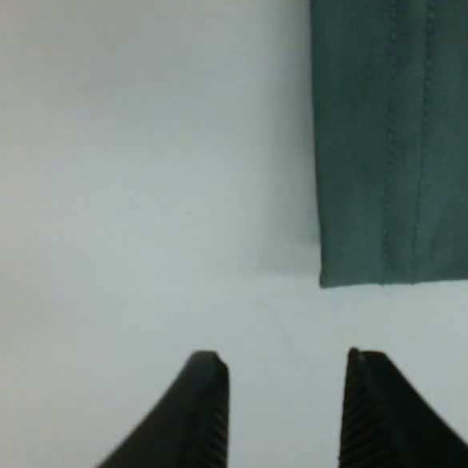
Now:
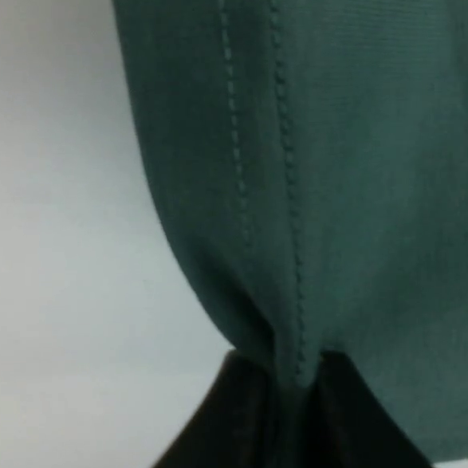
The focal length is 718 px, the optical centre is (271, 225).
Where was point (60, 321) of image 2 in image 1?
[131, 399]
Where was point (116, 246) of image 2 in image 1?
[171, 343]
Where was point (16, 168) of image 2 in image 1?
[89, 285]
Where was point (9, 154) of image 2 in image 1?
[83, 275]
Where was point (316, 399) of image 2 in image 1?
on the gripper
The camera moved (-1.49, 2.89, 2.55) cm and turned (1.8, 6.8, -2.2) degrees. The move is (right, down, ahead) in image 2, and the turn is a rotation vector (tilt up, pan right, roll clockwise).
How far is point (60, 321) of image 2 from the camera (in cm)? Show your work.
Match in image 1: (131, 399)
Lens distortion: small
Without the rotation = (131, 399) rotated by (-1.8, -6.8, 2.2) degrees = (31, 422)
Disparity in y = 422 - 321 = 101 px
Pixels from centre = 422 - 225 = 197 px
Depth = (focal length * move down - pixels from centre * move ahead) / disparity = (718 * 2.89 - 197 * 2.55) / 101 = (2075.02 - 502.35) / 101 = 1572.67 / 101 = 15.6 cm
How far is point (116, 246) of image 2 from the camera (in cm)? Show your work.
Match in image 1: (171, 343)
Lens distortion: small
Without the rotation = (171, 343) rotated by (-1.8, -6.8, 2.2) degrees = (76, 364)
Disparity in y = 364 - 246 = 118 px
Pixels from centre = 364 - 225 = 139 px
Depth = (focal length * move down - pixels from centre * move ahead) / disparity = (718 * 2.89 - 139 * 2.55) / 118 = (2075.02 - 354.45) / 118 = 1720.57 / 118 = 14.6 cm
